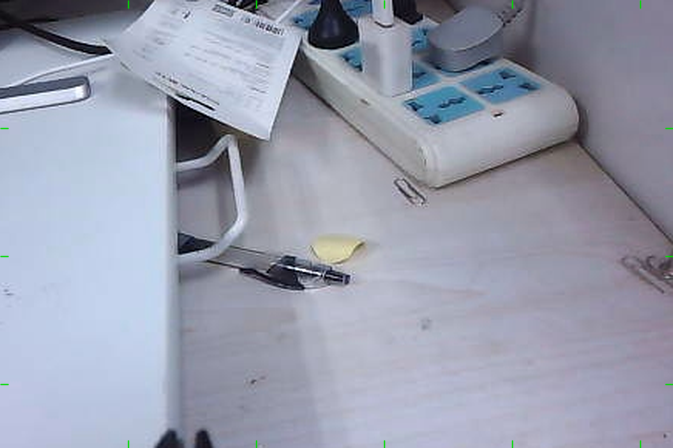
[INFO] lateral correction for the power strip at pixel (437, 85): right
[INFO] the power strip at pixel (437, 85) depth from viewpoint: 16.8 inches
